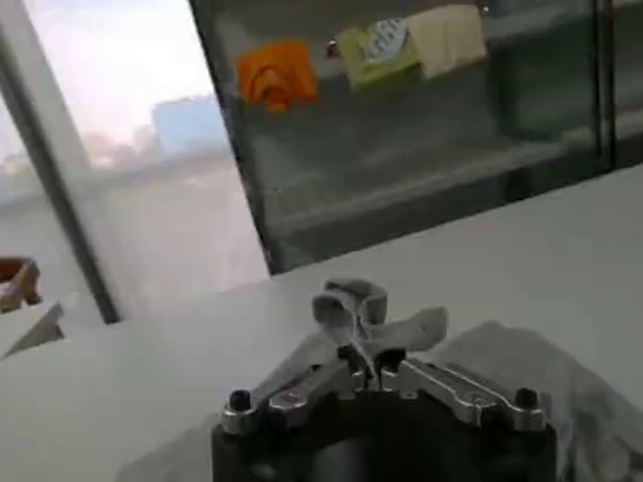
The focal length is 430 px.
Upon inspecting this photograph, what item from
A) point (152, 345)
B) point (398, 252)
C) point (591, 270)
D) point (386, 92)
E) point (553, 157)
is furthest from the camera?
point (386, 92)

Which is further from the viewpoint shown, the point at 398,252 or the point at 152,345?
the point at 398,252

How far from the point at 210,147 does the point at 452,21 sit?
3.102 ft

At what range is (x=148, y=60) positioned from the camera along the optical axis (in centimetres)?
153.3

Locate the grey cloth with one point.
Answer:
(349, 313)

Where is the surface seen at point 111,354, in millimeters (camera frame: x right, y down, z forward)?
(-246, 133, 517)

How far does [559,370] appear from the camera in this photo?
301mm

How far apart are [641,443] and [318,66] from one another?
1.034 m

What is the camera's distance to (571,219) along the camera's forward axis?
551mm

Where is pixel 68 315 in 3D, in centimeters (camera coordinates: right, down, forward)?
(-101.2, 29.7, 177.2)

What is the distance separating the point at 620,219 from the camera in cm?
51.3

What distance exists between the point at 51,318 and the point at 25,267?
803mm

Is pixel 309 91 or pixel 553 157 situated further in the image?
pixel 553 157

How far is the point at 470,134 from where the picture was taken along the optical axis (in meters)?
1.556

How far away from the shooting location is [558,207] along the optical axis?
597 mm

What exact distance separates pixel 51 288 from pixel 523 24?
1874 millimetres

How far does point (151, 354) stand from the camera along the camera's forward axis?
1.612 feet

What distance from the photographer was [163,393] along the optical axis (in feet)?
1.343
